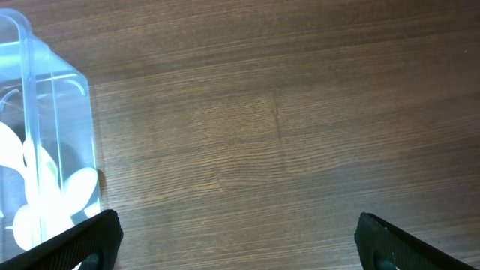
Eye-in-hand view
> Is the container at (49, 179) still farther away than 0.3 m along the line the tool tip is pointing? Write 1 for yes and 0 for no.
0
> L/R offset to the container from the tips? Answer in metres.
left by 0.191 m
